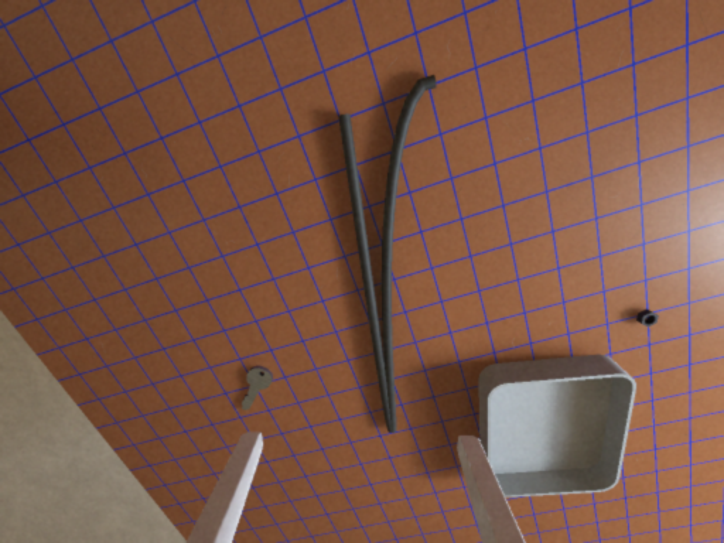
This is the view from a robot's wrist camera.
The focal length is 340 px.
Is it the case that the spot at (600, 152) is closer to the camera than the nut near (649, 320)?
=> yes
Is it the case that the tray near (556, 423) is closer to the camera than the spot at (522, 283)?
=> no
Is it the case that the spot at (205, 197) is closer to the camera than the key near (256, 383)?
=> yes
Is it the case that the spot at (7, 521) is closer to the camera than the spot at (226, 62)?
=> no
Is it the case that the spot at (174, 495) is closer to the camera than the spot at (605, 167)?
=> no
